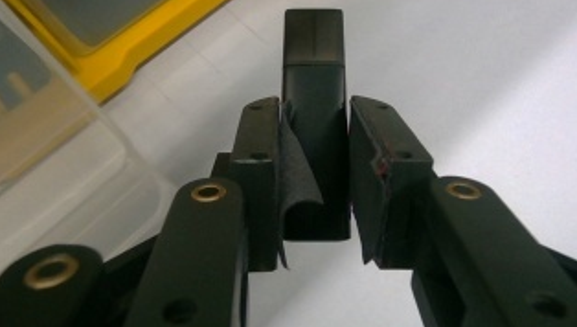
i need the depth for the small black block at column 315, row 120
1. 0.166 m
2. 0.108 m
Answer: 2
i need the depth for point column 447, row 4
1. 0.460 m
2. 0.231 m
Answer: 2
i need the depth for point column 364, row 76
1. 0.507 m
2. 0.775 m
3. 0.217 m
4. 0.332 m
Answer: 3
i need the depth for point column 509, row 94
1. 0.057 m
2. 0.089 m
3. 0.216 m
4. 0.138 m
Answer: 3
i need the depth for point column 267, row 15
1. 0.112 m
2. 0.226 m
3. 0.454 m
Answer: 2
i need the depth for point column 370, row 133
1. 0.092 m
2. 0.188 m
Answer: 1
